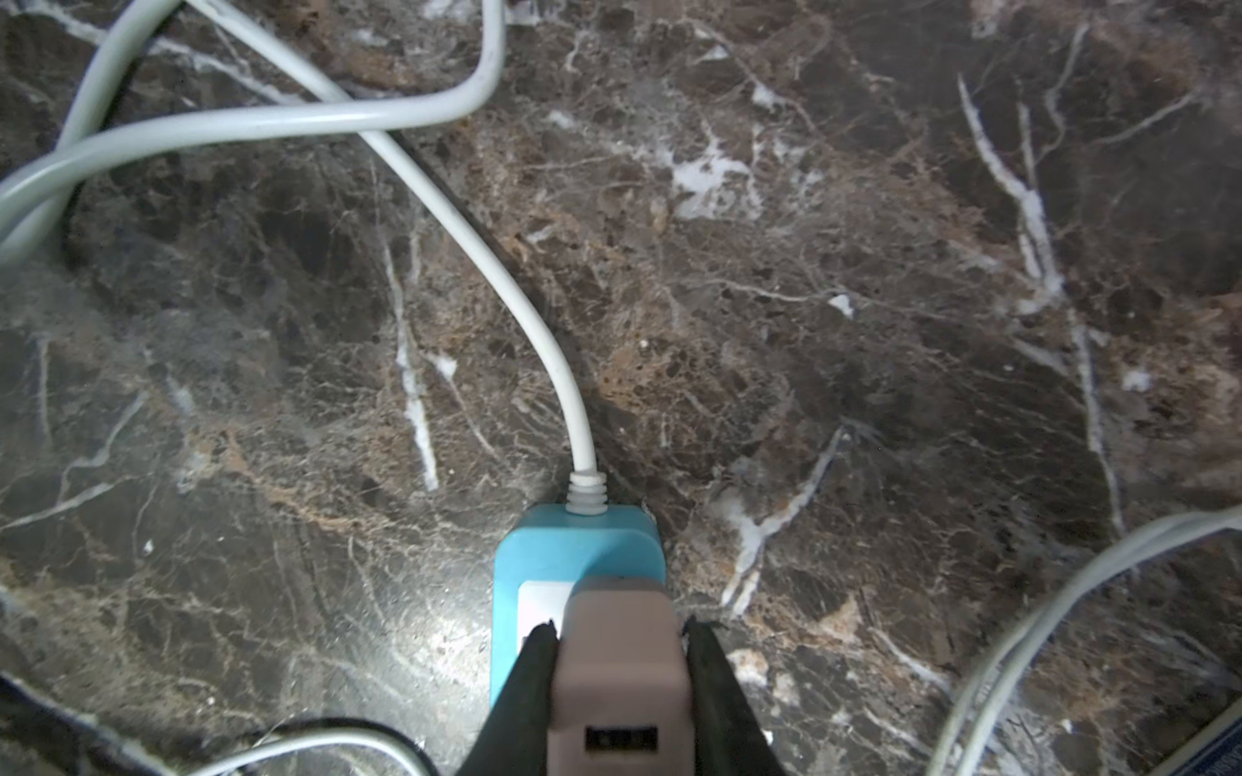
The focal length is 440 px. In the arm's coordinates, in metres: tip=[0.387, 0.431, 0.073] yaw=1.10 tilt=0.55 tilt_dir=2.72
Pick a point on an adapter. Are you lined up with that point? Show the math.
Adapter: at (619, 678)
Going straight down, the gripper lands at: (617, 647)
Error right in the picture ≈ 0.001 m
Error up in the picture ≈ 0.003 m
Picture right, in the arm's axes = (cos(yaw), sin(yaw)) = (cos(1.10), sin(1.10)) = (0.454, 0.891)
Picture up, in the arm's axes = (-sin(yaw), cos(yaw)) = (-0.891, 0.454)
Move = error right × picture right + error up × picture up = 0.001 × (0.454, 0.891) + 0.003 × (-0.891, 0.454) = (-0.002, 0.002) m
Goal = tip + move = (0.387, 0.431) + (-0.002, 0.002) = (0.385, 0.433) m
Distance to move = √((-0.002)² + 0.002²) = 0.003 m
Lined up (within 0.02 m)? 0.003 < 0.02, so yes
